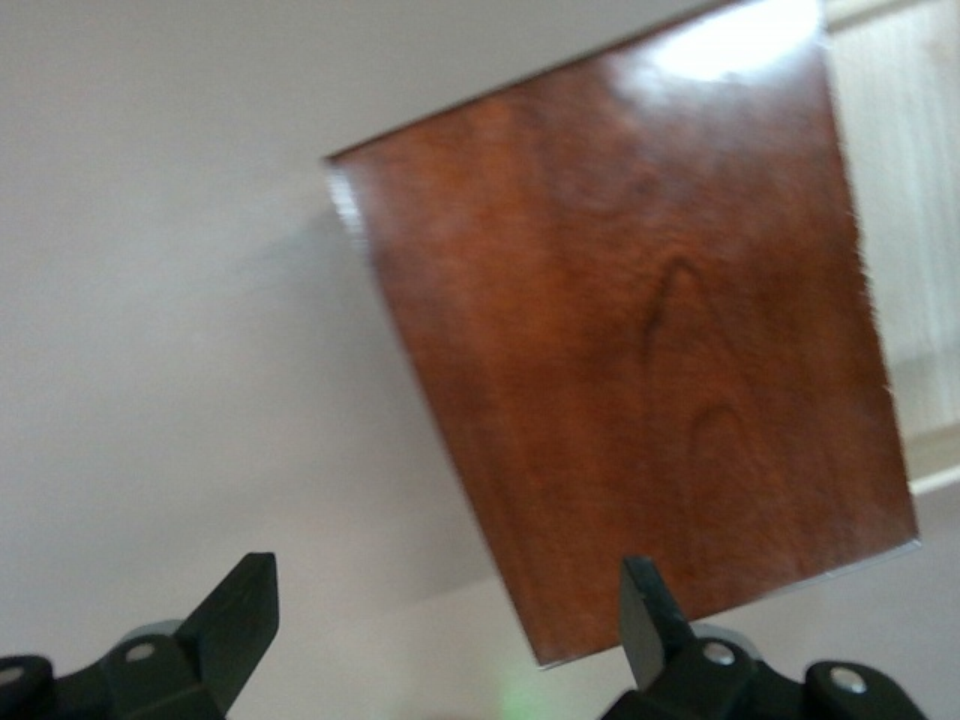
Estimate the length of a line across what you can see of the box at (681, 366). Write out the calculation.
Physical span ≈ 33.9 cm
Opposite edges: (566, 65), (768, 592)
Apparent span = √((768 − 566)² + (592 − 65)²) = 564 px
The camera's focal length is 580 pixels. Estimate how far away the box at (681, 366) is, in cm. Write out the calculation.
Distance from the camera = focal length × physical span ÷ apparent span = 580 × 33.9 ÷ 564 = 34.9 cm
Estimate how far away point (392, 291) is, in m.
0.318
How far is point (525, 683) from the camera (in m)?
0.649
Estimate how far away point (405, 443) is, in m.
0.570
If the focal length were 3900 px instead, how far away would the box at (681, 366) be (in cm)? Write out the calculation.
Distance from the camera = focal length × physical span ÷ apparent span = 3900 × 33.9 ÷ 564 = 234.4 cm
